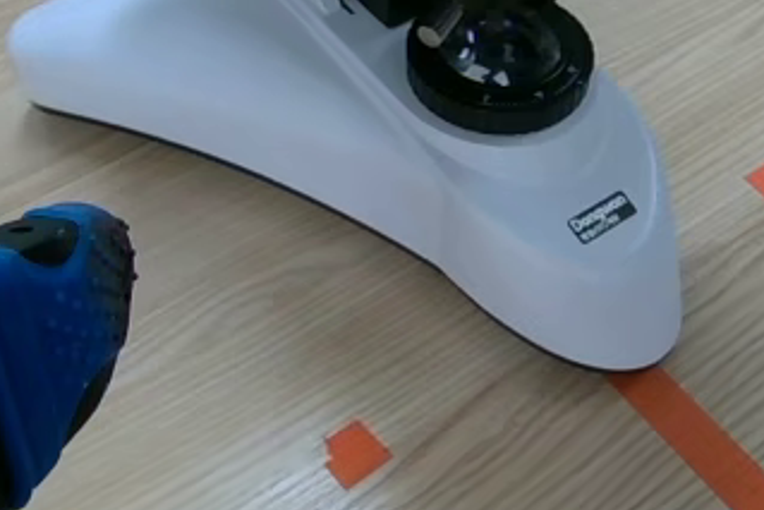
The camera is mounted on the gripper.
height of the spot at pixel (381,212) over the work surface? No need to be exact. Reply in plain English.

Its height is 3 cm.

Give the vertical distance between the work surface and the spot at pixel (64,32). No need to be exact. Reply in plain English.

Its height is 4 cm.

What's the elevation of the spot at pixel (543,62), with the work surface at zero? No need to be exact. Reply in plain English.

Its height is 9 cm.

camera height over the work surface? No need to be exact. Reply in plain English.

It's 30 cm up.

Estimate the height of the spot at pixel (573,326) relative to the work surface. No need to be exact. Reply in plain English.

It's 3 cm up.

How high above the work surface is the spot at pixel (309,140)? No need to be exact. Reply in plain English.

Its height is 5 cm.

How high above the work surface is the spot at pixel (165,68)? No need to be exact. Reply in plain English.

Its height is 5 cm.

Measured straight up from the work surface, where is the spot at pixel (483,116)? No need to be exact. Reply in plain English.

Its height is 8 cm.

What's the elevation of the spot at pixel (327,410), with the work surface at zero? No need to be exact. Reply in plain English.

Its height is 0 cm.

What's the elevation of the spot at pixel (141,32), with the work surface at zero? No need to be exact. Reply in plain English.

Its height is 5 cm.

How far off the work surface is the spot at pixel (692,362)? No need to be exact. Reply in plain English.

It's 0 cm up.

